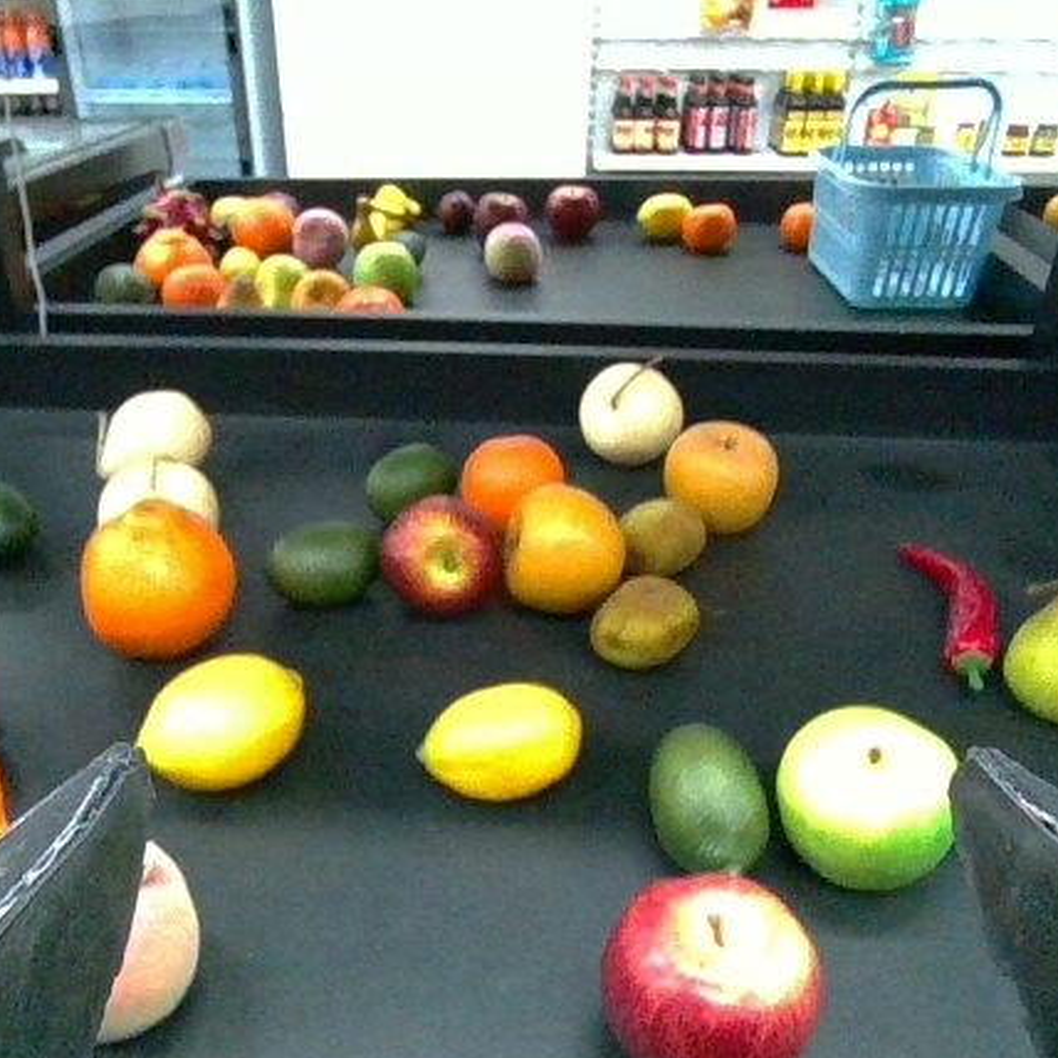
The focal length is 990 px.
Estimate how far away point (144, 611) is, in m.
0.610
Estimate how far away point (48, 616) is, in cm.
69.6
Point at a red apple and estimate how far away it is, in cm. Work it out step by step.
Pixel: (710, 982)
Endpoints: (601, 988), (821, 988)
Size in the image = 821 − 601 = 220 px
True size ≈ 8.4 cm
Distance = focal length × true size ÷ size in the image = 990 × 8.4 ÷ 220 = 37.8 cm
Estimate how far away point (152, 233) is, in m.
1.487
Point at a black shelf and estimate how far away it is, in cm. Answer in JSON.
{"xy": [414, 1024], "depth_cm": 42.5}
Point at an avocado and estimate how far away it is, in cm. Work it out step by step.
Pixel: (710, 792)
Endpoints: (648, 798), (767, 798)
Size in the image = 767 − 648 = 119 px
True size ≈ 5.8 cm
Distance = focal length × true size ÷ size in the image = 990 × 5.8 ÷ 119 = 48.3 cm
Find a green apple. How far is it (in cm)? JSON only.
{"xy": [863, 792], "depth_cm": 46.0}
